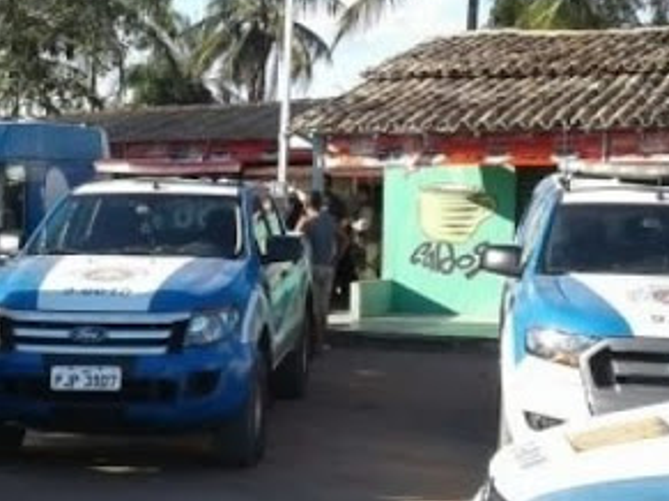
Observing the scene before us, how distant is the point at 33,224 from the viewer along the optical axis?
14144 millimetres

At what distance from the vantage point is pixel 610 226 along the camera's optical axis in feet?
33.9

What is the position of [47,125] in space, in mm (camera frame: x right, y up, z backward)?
(-2574, 1124, -14831)

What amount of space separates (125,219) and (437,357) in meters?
6.75

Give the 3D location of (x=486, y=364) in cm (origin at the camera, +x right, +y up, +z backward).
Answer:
(153, -115, -1708)

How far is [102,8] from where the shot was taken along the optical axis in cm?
2474

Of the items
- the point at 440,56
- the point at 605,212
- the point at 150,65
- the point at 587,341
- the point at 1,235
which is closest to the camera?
the point at 587,341

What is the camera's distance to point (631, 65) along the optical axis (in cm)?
2162

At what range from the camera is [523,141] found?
19.3m

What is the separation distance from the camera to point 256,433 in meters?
10.5

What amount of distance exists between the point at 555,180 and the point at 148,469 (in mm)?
3490

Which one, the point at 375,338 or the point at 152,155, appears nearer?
the point at 375,338

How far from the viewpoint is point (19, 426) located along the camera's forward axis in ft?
33.5

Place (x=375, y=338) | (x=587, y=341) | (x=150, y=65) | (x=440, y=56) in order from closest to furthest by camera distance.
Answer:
(x=587, y=341)
(x=375, y=338)
(x=440, y=56)
(x=150, y=65)

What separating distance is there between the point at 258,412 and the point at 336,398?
360 cm

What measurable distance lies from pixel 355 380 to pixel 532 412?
6759mm

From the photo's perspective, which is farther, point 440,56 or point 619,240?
point 440,56

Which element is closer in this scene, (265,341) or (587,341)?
(587,341)

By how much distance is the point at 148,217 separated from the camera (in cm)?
1153

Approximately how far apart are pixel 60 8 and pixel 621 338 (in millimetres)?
17176

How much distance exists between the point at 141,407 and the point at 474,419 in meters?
3.98

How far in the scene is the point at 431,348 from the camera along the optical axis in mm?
18210

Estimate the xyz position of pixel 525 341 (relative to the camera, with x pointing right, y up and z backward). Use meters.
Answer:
(1.02, -0.49, -9.09)
